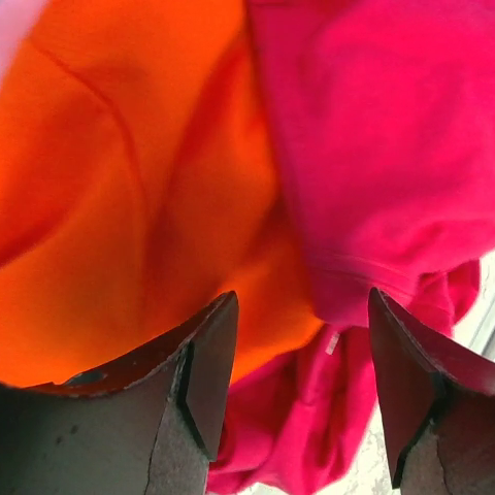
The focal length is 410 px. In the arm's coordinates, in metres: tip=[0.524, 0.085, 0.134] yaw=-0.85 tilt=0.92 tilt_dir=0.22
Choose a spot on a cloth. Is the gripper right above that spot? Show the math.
Cloth: pixel (431, 121)
Going straight down, the gripper lands at: (301, 299)
Gap right in the image ~ 0.045 m
Gap up in the image ~ 0.065 m
Image right, in the arm's axes = (cos(yaw), sin(yaw)) = (cos(-0.85), sin(-0.85)) = (0.660, -0.751)
Image up, in the arm's axes = (-sin(yaw), cos(yaw)) = (0.751, 0.660)
Move = gap right * image right + gap up * image up = 0.045 * (0.660, -0.751) + 0.065 * (0.751, 0.660) = (0.079, 0.009) m
New position = tip + move = (0.524, 0.085) + (0.079, 0.009) = (0.603, 0.094) m
Distance to move = sqrt(0.079**2 + 0.009**2) = 0.080 m
Lined up (within 0.02 m)? 0.080 >= 0.02, so no
